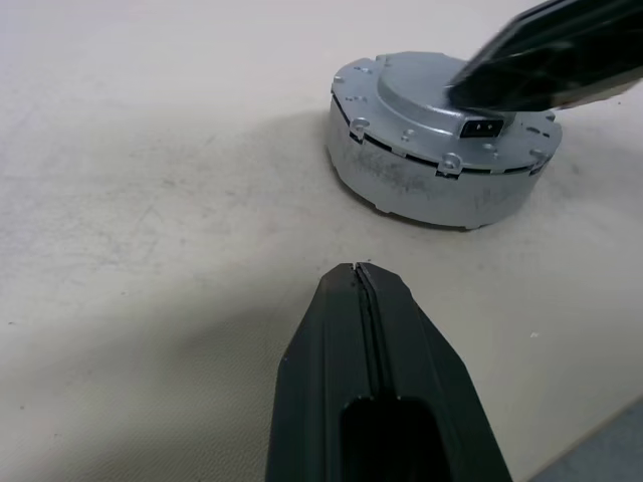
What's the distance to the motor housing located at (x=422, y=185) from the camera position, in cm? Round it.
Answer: 14 centimetres
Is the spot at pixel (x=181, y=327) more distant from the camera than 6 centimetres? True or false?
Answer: True
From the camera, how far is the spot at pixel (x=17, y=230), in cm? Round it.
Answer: 14 centimetres
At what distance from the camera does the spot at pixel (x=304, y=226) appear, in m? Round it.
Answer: 0.15 metres
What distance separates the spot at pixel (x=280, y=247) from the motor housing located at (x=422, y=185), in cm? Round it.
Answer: 6 centimetres
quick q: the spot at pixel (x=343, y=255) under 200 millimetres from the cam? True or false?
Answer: True
